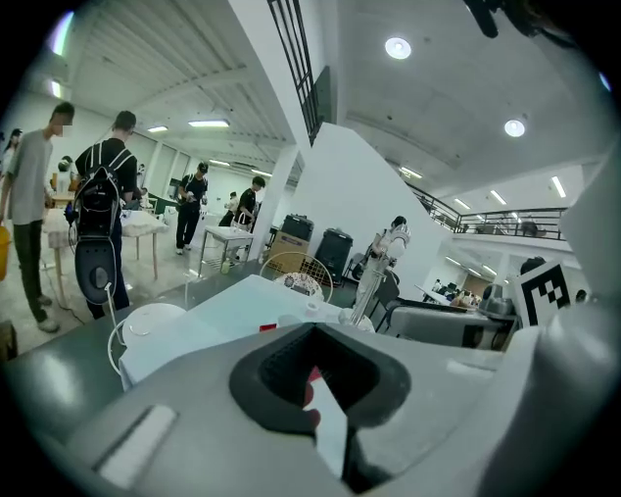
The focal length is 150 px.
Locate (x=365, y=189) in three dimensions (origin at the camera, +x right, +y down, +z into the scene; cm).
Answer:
(125.4, -134.1, 312.6)

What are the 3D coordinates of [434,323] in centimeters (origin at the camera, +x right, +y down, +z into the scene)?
(10.6, 6.5, 9.7)

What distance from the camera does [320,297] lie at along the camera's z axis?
42.25 inches

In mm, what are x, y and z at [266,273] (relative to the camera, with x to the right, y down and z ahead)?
(-720, 405, 2381)

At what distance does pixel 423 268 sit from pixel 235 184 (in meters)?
6.585

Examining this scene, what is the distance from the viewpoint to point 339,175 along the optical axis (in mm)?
3159

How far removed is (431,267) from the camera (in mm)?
3140

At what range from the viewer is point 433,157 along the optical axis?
4.491 metres

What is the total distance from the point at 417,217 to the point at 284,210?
427.0 centimetres

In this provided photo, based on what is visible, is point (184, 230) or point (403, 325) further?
point (184, 230)

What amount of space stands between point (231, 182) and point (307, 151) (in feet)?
11.559

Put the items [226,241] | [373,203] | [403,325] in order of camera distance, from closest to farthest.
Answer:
1. [403,325]
2. [226,241]
3. [373,203]

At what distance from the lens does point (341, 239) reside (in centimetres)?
267.4

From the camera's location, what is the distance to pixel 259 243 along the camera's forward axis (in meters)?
2.597

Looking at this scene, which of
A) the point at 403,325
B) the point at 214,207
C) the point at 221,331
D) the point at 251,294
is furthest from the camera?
the point at 214,207

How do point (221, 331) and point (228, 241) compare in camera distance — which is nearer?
point (221, 331)

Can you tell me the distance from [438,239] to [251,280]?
168.82 inches

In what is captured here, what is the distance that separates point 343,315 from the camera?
586 millimetres

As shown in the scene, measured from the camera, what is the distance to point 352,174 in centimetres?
312.7

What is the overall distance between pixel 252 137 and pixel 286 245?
9.154 ft

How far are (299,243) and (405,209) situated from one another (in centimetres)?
261.1

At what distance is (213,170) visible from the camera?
16.370 feet

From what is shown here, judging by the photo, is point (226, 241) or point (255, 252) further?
point (255, 252)
